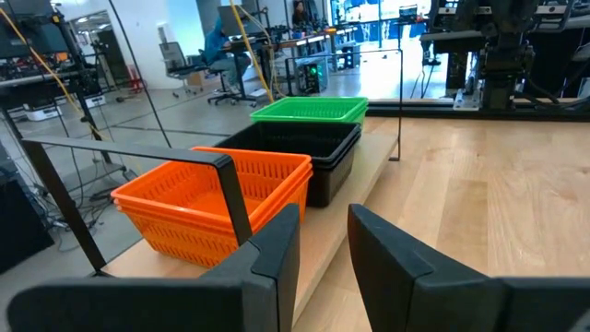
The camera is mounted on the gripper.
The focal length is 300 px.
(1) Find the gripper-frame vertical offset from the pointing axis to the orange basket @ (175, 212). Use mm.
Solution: 58 mm down
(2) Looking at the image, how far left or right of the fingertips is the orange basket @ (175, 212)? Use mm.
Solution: 107 mm left
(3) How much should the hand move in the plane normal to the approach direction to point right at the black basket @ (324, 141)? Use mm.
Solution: 25 mm right and 47 mm down
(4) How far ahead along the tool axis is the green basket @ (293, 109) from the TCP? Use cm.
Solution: 42.4 cm
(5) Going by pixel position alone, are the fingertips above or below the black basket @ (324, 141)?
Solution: Below
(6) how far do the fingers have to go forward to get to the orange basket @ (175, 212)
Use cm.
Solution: 11.3 cm
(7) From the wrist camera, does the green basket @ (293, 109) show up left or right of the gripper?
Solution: Left
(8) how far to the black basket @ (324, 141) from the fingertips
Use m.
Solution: 0.296 m
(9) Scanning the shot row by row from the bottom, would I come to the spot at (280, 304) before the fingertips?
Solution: Yes
